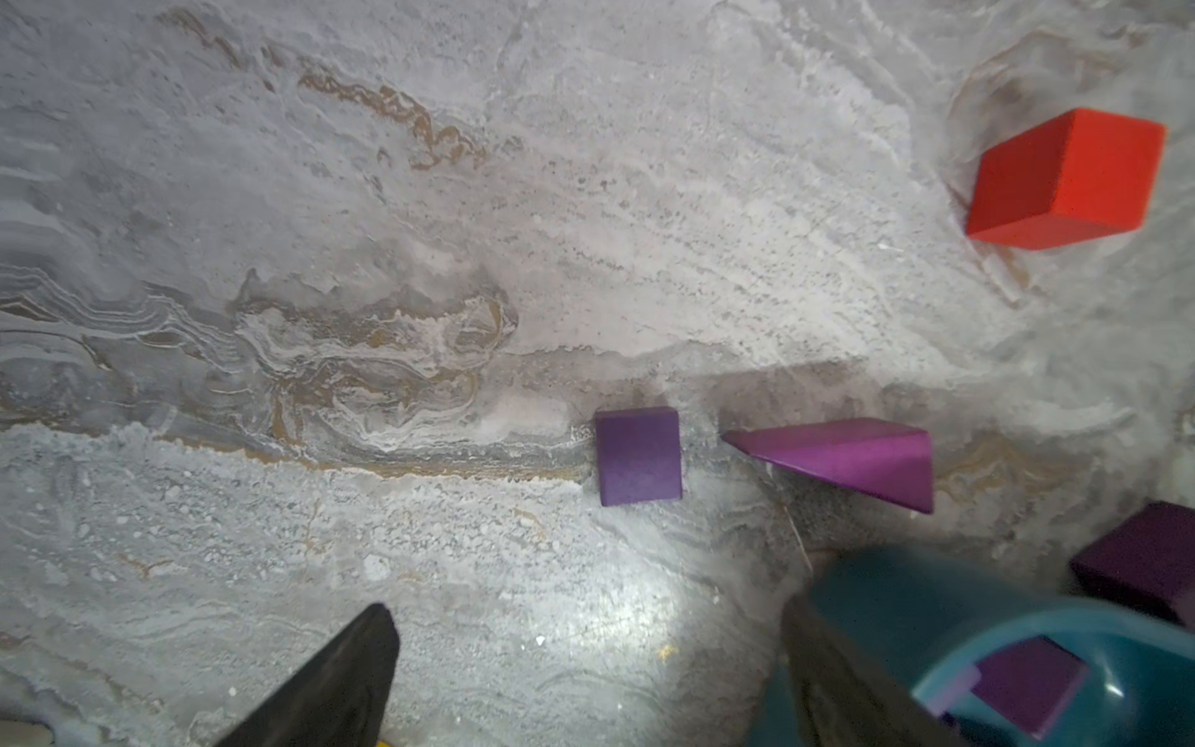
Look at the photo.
The Euclidean distance from the purple cube at <640, 455> to the purple wedge at <853, 458> measures sixty-seven millimetres.
From where the picture was taken, the purple wedge at <853, 458> is about one hundred thirty-one millimetres away.
In reality, the purple cube at <640, 455> is twenty-nine millimetres wide.
The camera sees the purple cube at <640, 455> at a depth of one hundred forty-four millimetres.
